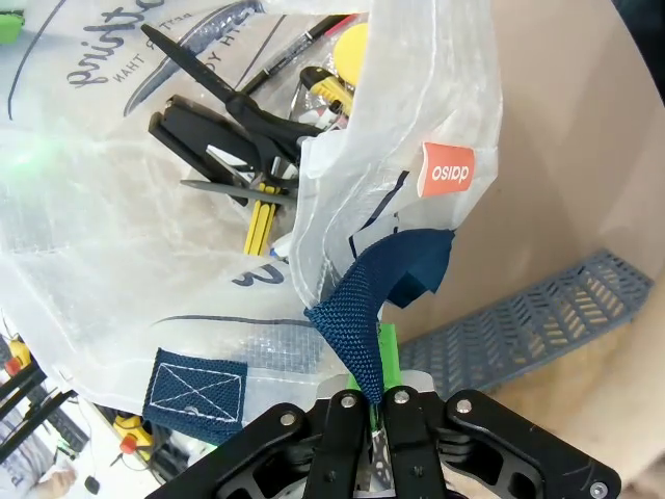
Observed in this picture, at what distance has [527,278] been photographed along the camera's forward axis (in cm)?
34.4

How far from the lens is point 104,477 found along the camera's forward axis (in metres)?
0.856

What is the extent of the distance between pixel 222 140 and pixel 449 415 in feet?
0.891

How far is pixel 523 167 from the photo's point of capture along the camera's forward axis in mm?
311

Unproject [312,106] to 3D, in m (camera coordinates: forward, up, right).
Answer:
(0.329, 0.138, -0.019)

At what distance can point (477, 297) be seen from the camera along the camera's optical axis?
0.362 metres

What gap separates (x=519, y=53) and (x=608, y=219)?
182 mm

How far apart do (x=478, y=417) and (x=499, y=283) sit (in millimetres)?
294

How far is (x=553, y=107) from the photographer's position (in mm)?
285

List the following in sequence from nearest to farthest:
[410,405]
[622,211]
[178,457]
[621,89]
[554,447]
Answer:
[554,447]
[410,405]
[621,89]
[622,211]
[178,457]

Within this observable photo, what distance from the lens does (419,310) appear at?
380mm

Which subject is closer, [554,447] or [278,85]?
[554,447]

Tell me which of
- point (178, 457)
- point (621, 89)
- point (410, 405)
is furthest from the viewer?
point (178, 457)

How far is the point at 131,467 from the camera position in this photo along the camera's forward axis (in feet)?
2.576

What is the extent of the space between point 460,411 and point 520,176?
0.286 metres

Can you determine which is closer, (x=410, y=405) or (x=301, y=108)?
(x=410, y=405)

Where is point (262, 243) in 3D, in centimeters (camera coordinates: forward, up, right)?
(36.6, 1.3, -6.9)

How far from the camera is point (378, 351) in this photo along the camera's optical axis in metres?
0.115

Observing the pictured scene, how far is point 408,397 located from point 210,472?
0.057m

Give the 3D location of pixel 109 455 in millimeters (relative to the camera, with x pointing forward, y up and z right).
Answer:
(797, -537, -604)

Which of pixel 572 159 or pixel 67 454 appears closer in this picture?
pixel 572 159

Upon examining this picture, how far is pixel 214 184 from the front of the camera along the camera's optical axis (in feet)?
1.048

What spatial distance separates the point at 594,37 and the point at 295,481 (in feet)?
1.318
